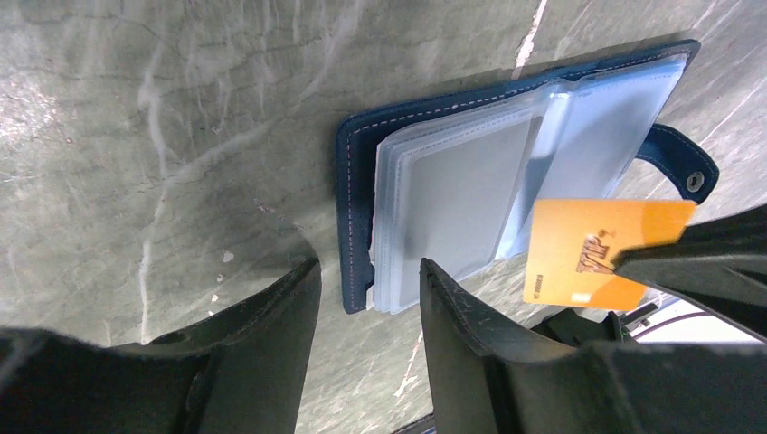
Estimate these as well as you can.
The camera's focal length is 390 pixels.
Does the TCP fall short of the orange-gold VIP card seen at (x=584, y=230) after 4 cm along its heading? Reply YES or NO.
NO
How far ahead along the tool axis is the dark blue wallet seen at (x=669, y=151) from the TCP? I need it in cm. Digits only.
6.5
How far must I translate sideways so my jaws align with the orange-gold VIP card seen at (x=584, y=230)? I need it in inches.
right by 3.5
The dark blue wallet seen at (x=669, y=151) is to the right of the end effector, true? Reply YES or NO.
YES
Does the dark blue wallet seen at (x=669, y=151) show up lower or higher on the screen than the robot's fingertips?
higher
